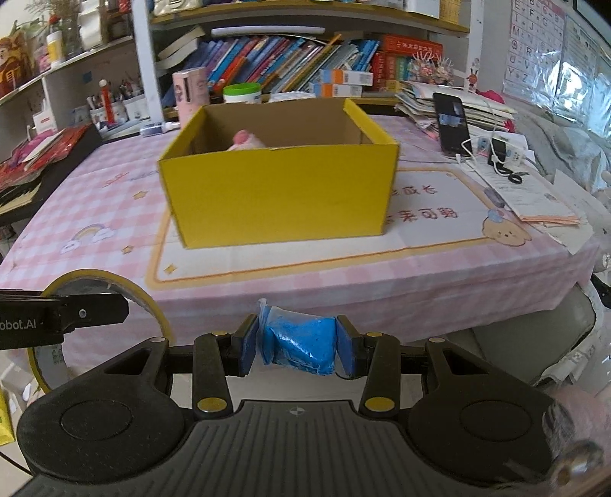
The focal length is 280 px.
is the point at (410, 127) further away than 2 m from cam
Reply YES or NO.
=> NO.
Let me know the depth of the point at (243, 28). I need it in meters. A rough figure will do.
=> 0.58 m.
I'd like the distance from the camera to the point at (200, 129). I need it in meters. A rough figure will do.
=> 0.39 m.
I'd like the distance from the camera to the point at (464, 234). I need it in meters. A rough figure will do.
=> 0.35 m.
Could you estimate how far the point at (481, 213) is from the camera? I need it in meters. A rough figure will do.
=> 0.39 m.
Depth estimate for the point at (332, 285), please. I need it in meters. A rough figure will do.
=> 0.29 m.
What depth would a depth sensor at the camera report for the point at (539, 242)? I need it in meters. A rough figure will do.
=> 0.34 m.
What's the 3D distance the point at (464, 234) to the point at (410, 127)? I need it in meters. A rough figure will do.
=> 0.45 m.
